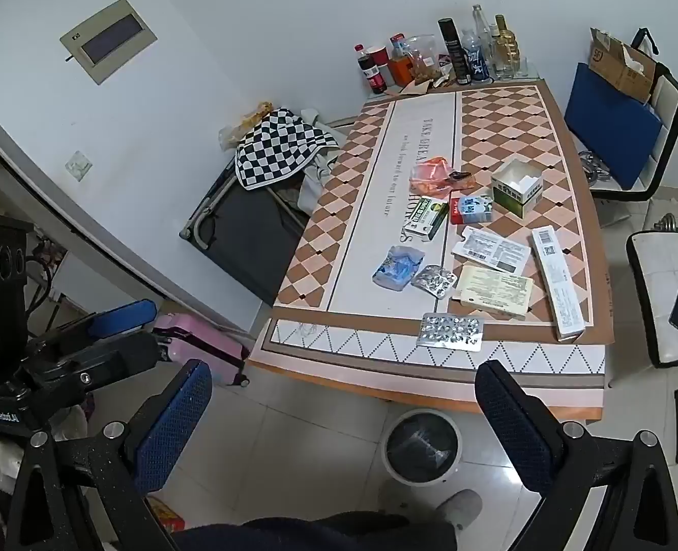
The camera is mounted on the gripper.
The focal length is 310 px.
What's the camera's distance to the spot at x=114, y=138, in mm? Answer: about 885 mm
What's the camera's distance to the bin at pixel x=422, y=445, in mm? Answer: about 981 mm
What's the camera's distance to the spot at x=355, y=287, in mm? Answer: about 649 mm
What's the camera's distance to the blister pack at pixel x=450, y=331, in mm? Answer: about 505 mm
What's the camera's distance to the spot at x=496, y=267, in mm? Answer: about 520 mm
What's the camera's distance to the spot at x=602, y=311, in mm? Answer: about 386 mm
